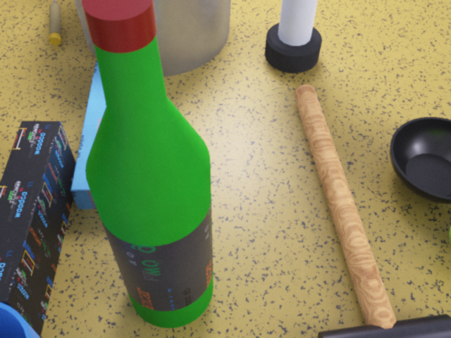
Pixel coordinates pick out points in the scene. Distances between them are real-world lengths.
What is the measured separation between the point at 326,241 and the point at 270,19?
1.146 feet

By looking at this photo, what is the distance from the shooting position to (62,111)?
0.582m

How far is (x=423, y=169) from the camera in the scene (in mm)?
531

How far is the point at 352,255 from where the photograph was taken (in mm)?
449

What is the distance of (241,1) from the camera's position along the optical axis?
0.714 m

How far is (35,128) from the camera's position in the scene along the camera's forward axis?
0.457 metres

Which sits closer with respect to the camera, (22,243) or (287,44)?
(22,243)

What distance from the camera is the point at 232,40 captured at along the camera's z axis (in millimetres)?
662

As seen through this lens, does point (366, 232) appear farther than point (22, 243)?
Yes

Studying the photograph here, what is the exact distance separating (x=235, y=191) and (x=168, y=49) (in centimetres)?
19.4

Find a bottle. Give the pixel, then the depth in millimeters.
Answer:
(149, 171), 267 millimeters

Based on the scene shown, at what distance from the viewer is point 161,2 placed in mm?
531

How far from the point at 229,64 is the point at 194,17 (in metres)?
0.088

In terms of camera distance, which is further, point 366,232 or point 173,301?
point 366,232

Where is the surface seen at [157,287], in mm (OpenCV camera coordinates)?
(-49, 86, 360)

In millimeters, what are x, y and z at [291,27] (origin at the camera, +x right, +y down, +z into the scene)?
(77, -167, 583)

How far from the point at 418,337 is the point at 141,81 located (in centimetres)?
31.4

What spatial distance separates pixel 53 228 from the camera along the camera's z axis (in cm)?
45.2
